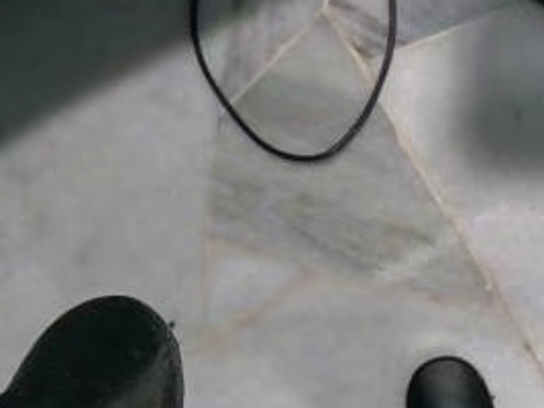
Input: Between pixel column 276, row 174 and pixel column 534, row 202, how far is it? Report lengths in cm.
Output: ~20.2 cm
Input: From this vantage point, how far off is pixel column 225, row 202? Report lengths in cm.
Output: ~66.5 cm
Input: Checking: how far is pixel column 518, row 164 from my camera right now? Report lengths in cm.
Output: ~62.8 cm
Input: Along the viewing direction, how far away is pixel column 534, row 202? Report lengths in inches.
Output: ~24.5 in
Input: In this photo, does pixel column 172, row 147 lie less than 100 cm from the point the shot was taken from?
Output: yep
